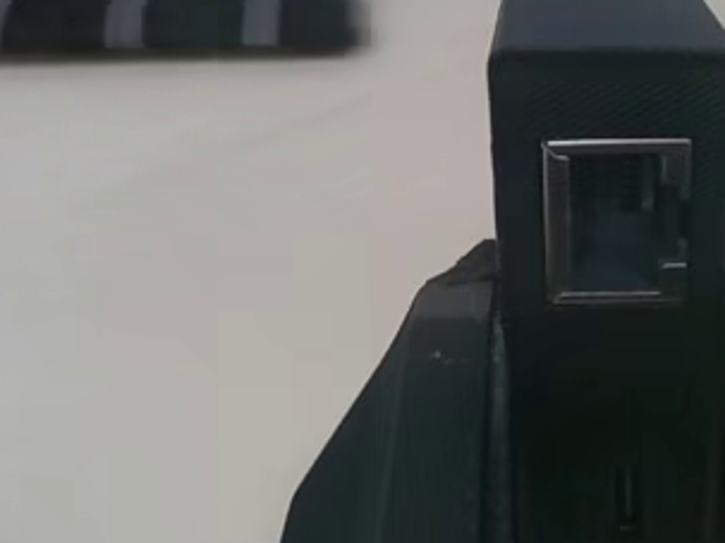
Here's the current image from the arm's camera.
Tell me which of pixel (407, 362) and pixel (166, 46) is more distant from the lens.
pixel (166, 46)
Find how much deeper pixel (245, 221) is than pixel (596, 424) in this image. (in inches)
approximately 6.2 inches
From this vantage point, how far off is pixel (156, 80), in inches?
approximately 11.3 inches
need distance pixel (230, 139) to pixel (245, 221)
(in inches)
approximately 1.4 inches
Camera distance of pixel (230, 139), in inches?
approximately 10.3 inches
